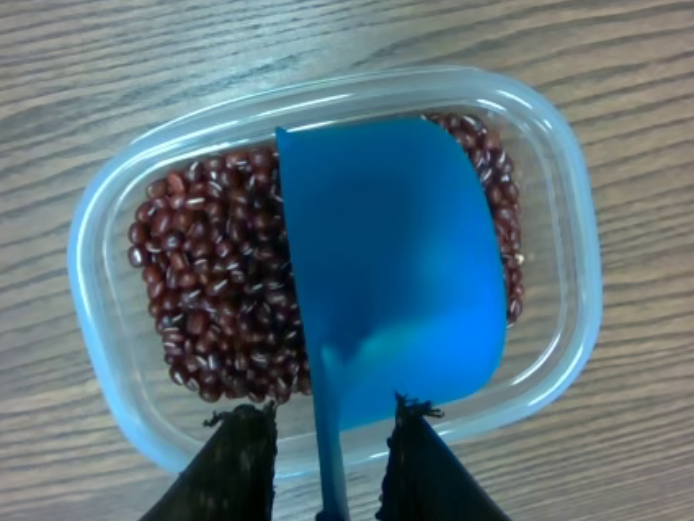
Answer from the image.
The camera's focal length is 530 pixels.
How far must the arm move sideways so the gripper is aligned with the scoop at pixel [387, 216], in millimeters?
right by 12

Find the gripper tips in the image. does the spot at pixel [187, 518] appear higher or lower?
lower

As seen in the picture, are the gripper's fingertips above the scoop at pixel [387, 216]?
no

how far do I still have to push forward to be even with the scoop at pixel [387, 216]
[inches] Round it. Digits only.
2

